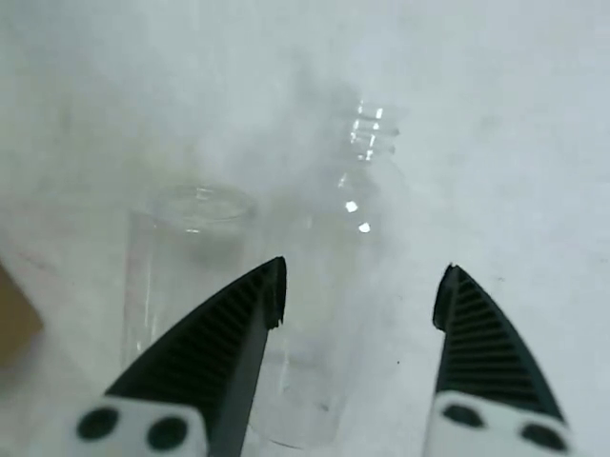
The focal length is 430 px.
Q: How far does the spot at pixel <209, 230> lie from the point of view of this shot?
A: 16 centimeters.
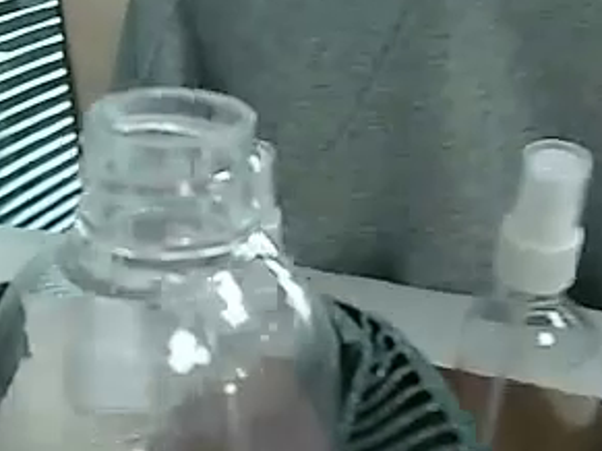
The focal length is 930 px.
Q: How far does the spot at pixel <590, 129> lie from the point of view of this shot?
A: 47 centimeters.
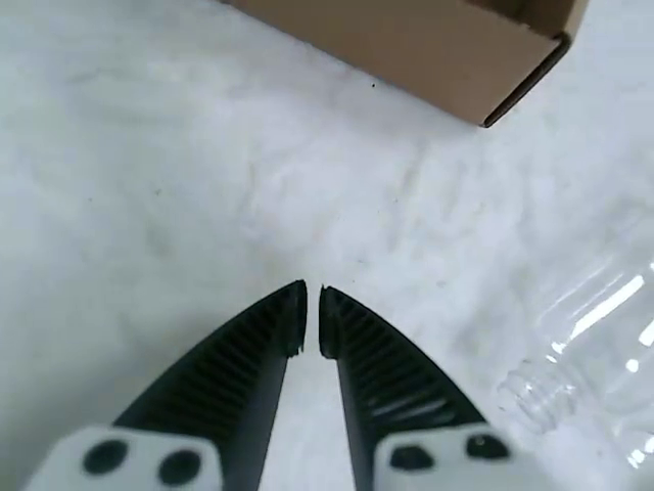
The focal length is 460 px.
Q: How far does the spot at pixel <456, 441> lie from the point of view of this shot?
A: 8 centimeters.
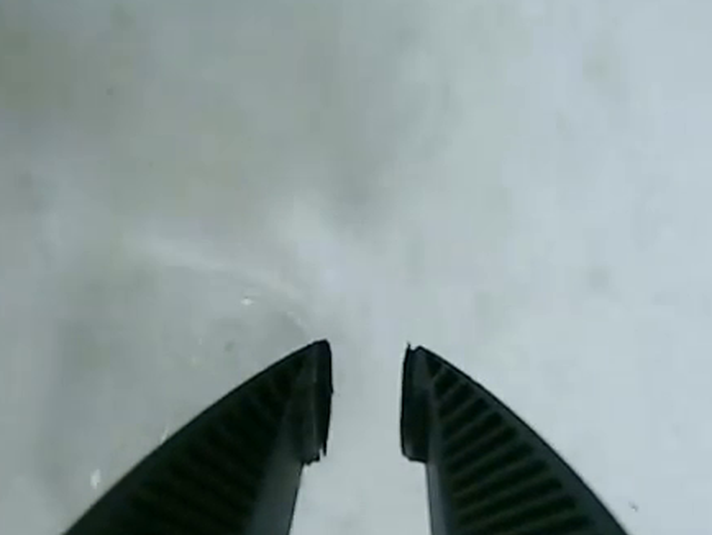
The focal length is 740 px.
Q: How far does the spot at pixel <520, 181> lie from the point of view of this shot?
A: 14 centimeters.
